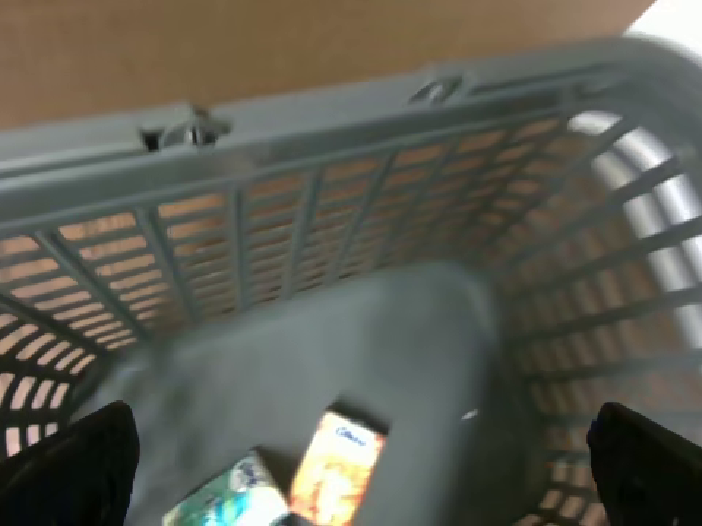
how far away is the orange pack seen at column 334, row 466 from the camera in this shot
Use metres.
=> Approx. 0.346 m
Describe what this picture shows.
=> A wrist or gripper camera looks down into a grey plastic basket with slatted sides, where two small printed packs lie on the bottom and dark gripper fingers show at the left and right edges.
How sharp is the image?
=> Soft and somewhat blurry
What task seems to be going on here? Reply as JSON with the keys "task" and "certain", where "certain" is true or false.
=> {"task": "picking small packs out of a basket or placing them into it", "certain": false}
